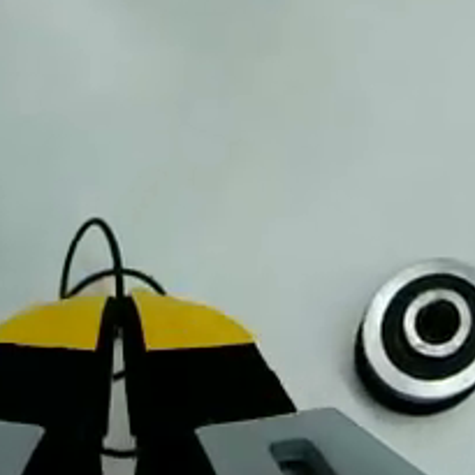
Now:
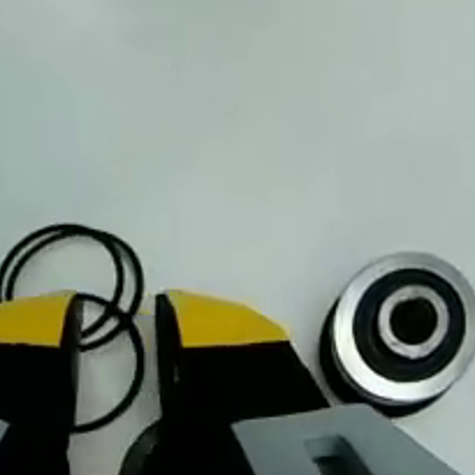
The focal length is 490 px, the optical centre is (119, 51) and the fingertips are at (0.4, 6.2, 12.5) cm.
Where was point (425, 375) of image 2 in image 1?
[450, 373]
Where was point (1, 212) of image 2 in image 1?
[43, 255]
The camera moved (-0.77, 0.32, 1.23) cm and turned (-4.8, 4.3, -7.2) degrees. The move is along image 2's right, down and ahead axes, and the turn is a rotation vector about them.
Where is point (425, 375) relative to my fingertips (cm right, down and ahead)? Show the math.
In image 1: (450, 373)
Lens distortion: too large to triangulate
Depth by eye ≈ 8.1 cm
Right of the camera ≈ 7.4 cm
Down from the camera ≈ 7.8 cm
Offset = (right, down, depth) - fingertips = (7.4, 7.8, 8.1) - (0.4, 6.2, 12.5) = (7.0, 1.6, -4.4) cm
Between the fingers? no
